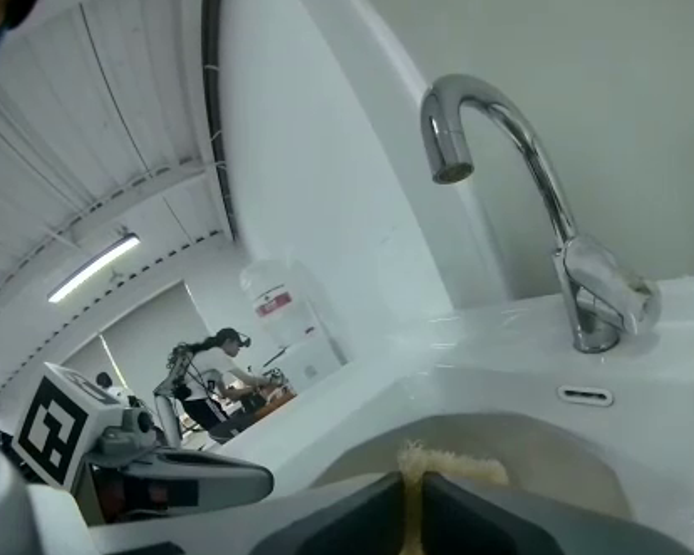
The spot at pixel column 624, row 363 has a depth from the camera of 13 cm.
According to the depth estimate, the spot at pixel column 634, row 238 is 23 cm from the camera.
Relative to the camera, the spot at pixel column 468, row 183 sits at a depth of 49 cm.
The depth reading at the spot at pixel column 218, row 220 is 341 cm.
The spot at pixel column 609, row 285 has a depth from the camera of 13 cm.
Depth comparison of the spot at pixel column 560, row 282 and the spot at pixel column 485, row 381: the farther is the spot at pixel column 485, row 381.
